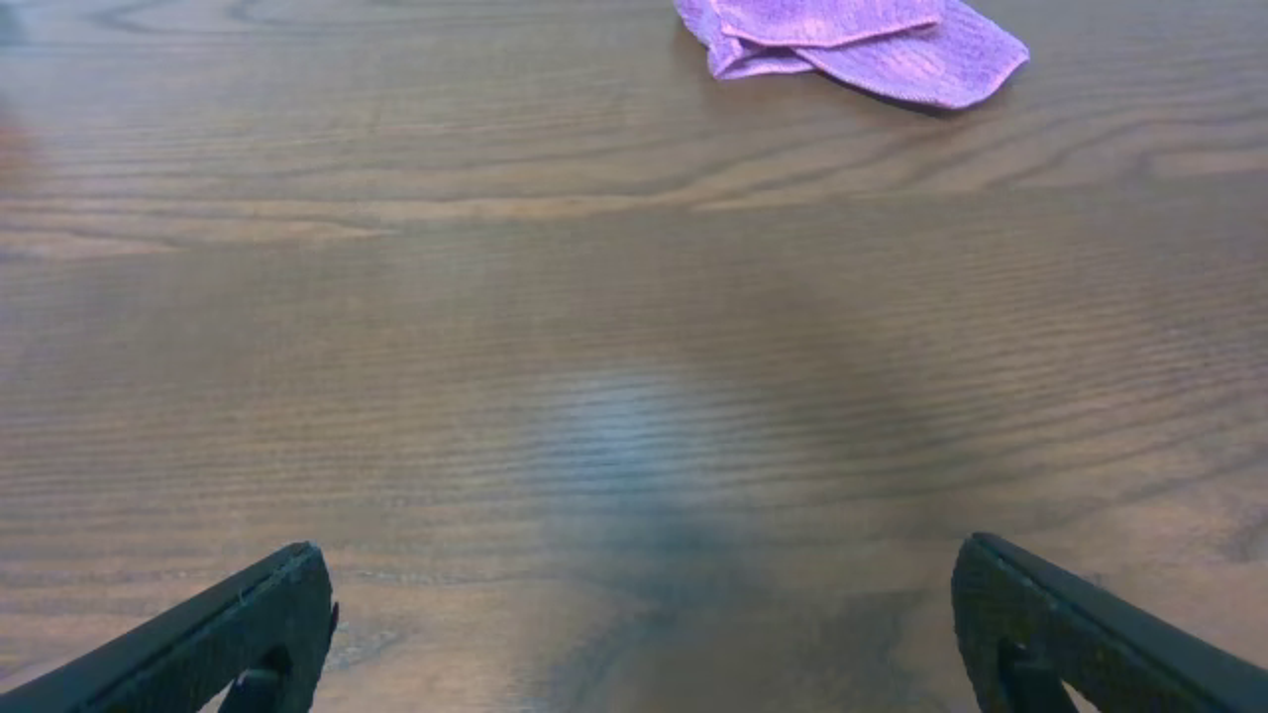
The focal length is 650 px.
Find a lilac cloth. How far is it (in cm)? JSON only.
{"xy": [918, 50], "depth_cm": 35.8}
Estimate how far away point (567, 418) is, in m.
0.238
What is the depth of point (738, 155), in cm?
32.7
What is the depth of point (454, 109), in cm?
36.2
